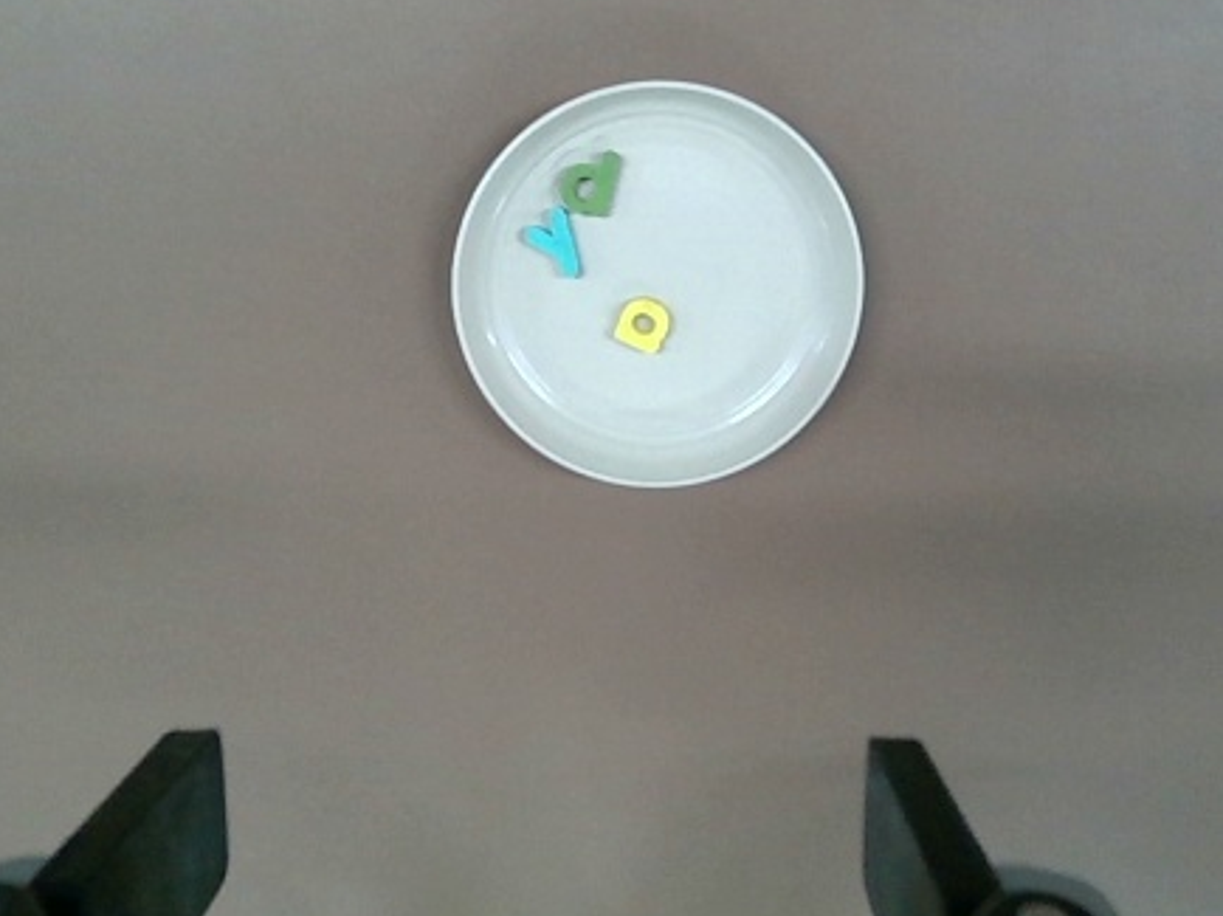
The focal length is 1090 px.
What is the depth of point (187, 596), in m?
0.591
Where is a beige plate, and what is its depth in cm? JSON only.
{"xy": [748, 294], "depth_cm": 54.7}
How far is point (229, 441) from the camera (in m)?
0.570
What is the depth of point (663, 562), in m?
0.586
